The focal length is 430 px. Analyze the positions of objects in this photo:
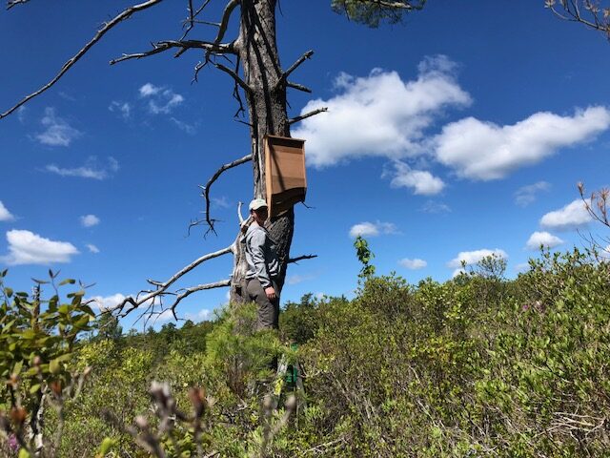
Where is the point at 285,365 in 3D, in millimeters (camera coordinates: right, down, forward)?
(-148, 1036, 3254)

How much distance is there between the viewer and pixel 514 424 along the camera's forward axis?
2549 mm

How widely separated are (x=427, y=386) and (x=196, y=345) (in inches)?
795

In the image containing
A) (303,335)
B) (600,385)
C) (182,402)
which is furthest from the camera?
(303,335)

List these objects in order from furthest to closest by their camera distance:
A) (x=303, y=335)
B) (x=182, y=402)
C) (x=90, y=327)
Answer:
1. (x=303, y=335)
2. (x=182, y=402)
3. (x=90, y=327)

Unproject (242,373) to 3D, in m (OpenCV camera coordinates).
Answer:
(-0.41, 0.95, 2.82)

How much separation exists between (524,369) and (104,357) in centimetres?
643

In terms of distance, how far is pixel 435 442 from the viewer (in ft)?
9.27

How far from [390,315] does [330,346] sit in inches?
256

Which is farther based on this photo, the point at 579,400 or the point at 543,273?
the point at 543,273

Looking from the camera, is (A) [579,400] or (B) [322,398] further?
(B) [322,398]

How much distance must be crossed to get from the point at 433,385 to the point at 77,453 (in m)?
2.94

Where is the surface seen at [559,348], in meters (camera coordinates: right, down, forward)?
(1.38, 0.65, 2.33)

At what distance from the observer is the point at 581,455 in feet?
7.47

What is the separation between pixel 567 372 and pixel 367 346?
2.56m

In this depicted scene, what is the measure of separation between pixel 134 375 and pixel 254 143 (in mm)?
3836

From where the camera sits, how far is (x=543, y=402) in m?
2.32

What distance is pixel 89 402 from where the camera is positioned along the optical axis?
15.3 feet

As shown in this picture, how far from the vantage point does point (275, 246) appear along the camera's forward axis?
444 centimetres

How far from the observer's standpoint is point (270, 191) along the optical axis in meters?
4.09

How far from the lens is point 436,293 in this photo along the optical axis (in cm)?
738

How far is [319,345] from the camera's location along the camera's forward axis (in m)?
5.20

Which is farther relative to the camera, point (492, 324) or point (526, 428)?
point (492, 324)
